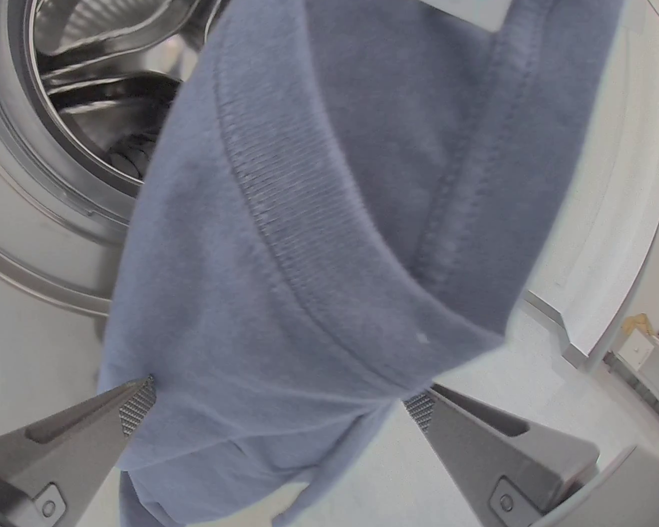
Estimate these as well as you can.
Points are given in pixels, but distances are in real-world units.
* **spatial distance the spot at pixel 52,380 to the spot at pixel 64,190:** 168 mm
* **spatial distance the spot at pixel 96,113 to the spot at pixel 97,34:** 120 mm
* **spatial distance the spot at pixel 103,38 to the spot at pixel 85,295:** 368 mm
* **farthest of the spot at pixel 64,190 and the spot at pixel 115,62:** The spot at pixel 115,62
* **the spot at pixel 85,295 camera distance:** 123 mm
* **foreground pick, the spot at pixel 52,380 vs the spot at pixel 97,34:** The spot at pixel 52,380
